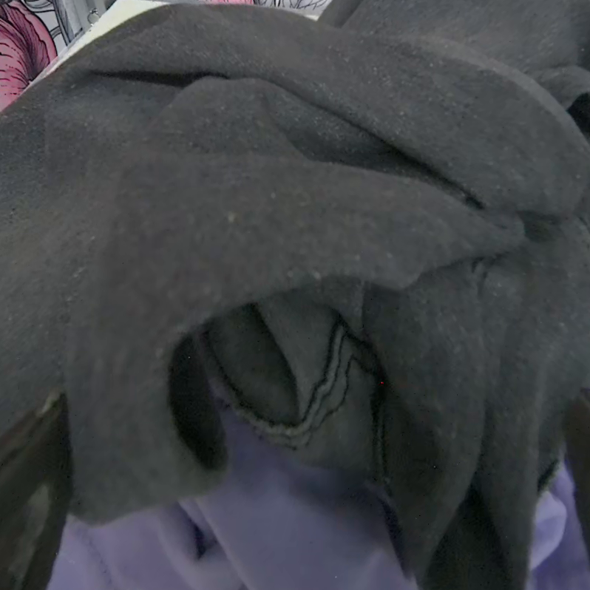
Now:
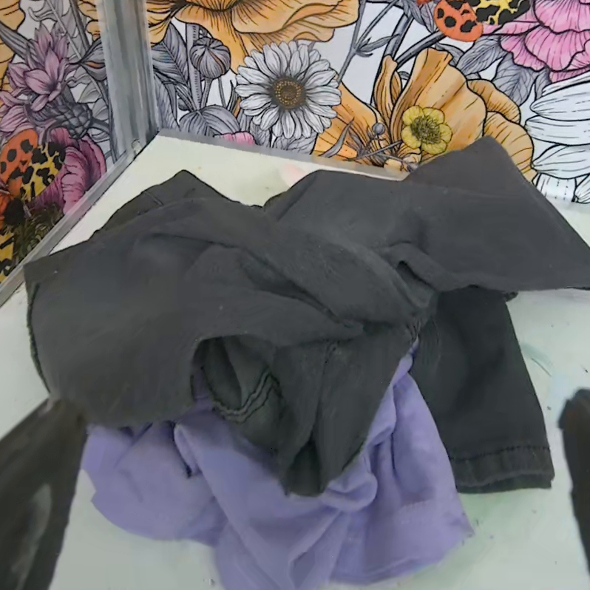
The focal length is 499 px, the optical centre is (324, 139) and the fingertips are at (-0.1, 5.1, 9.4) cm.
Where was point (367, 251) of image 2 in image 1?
[521, 76]
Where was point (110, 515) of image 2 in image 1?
out of view
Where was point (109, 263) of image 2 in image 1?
[17, 146]
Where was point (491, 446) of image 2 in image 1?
out of view
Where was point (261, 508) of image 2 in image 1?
out of view
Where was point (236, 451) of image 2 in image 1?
[292, 499]
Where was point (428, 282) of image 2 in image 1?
out of view
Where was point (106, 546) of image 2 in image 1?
out of view
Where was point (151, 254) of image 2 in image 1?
[85, 115]
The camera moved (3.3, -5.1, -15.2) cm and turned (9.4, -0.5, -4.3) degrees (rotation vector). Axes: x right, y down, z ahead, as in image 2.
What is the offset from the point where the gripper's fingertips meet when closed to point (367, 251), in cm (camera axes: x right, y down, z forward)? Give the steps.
Match in image 1: (521, 76)
Lens distortion: small
With the camera's turn undone = (521, 76) rotated by (-9.4, 0.5, 4.3) degrees = (526, 173)
Disparity in x = 526 − 367 = 159 px
Pixels from centre = 526 − 324 = 202 px
Depth = (focal length × move right − pixels from centre × move ahead) ÷ disparity = (499 × 3.3 − 202 × (-15.2)) ÷ 159 = (1646.7 − (-3070.4)) ÷ 159 = 4717.1 ÷ 159 = 29.7 cm
Right of the camera ≈ 2.5 cm
Down from the camera ≈ 6.2 cm
From the fingertips = (right, down, depth) − fingertips = (2.5, 6.2, 29.7) − (-0.1, 5.1, 9.4) = (2.6, 1.1, 20.3) cm
Would the fingertips close on that exact spot? no
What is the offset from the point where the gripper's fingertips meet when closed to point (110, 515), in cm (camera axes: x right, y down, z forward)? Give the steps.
Match in image 1: out of view, so can't triangulate
Estimated depth ≈ 26.9 cm
Right of the camera ≈ -11.5 cm
Down from the camera ≈ 19.0 cm
From the fingertips = (right, down, depth) − fingertips = (-11.5, 19.0, 26.9) − (-0.1, 5.1, 9.4) = (-11.4, 13.9, 17.5) cm
Would the fingertips close on that exact spot? no
